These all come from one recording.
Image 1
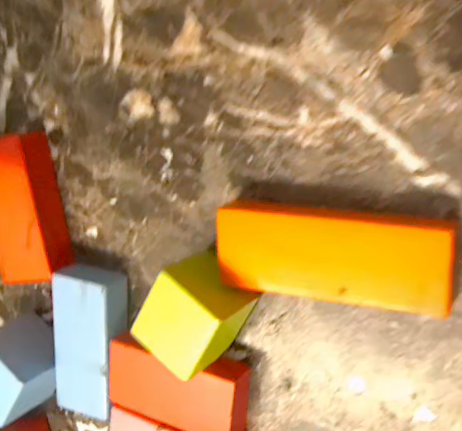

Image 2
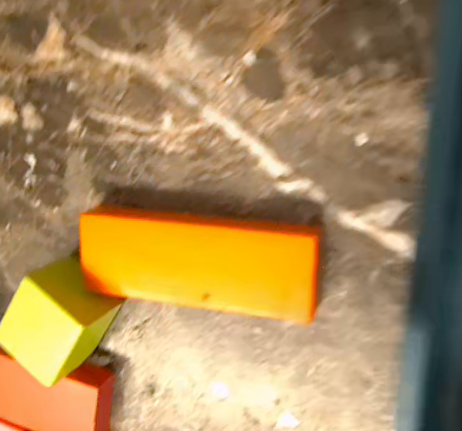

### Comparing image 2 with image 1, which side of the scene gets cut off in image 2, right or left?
left

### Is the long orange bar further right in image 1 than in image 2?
yes

